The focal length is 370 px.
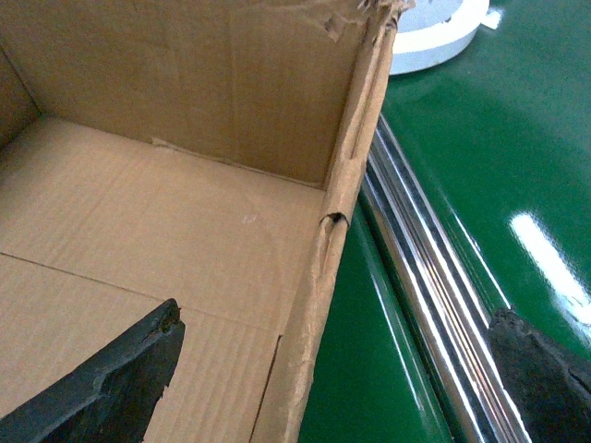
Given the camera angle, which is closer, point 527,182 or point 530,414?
point 530,414

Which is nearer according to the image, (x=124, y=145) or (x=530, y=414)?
(x=530, y=414)

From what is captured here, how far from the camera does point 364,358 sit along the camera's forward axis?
0.305 m

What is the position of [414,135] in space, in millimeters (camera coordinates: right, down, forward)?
(144, -120, 473)

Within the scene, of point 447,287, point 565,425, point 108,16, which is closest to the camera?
point 565,425

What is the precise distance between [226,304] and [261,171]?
0.443 feet

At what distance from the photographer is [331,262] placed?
112mm

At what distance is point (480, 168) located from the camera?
1.493 feet

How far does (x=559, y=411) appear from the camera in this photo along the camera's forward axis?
2.92 inches

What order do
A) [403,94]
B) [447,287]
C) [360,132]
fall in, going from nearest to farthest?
[360,132]
[447,287]
[403,94]

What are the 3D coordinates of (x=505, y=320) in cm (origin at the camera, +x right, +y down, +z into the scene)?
(5.3, 2.4, 9.6)

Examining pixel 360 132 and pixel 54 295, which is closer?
pixel 360 132

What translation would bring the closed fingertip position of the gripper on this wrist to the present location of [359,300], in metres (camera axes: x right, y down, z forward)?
(0.043, 0.041, 0.232)

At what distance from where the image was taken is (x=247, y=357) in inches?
10.47

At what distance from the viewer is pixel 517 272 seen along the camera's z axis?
1.226ft

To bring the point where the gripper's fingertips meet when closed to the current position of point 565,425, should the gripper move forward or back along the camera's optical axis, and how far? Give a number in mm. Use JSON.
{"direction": "back", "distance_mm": 29}

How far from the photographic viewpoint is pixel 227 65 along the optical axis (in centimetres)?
26.8

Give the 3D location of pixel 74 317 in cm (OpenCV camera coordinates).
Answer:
(-16.5, 6.4, 26.8)

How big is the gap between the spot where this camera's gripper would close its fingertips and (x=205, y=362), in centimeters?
19.0

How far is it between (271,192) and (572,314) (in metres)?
0.311

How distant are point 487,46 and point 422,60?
16.4 cm

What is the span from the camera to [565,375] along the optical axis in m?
0.076

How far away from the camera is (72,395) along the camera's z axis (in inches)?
2.55

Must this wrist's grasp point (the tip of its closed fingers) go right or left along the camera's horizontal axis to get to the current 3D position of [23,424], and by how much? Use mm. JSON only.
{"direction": "left", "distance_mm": 53}

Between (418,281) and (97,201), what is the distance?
30.1cm

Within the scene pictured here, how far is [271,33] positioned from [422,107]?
0.326 metres

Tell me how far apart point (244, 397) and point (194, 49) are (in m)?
0.247
